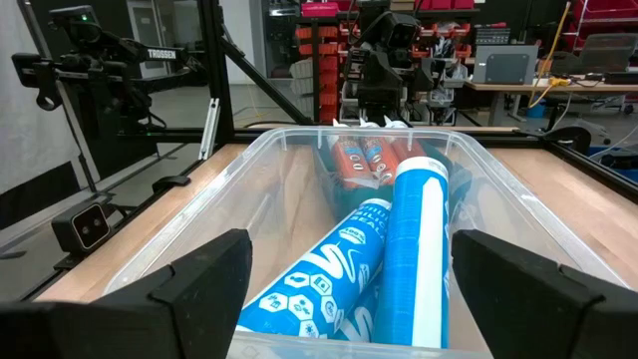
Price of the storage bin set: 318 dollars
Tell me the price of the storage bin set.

318 dollars

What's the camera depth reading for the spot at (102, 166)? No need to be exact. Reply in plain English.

Approximately 2678 millimetres.

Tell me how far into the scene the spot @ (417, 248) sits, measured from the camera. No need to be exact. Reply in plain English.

209 millimetres.

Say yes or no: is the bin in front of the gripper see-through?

Yes, the bin is see-through.

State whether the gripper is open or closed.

The gripper is open.

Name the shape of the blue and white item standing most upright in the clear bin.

A cylinder

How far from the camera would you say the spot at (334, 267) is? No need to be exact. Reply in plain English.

The camera is 195 millimetres from the spot at (334, 267).

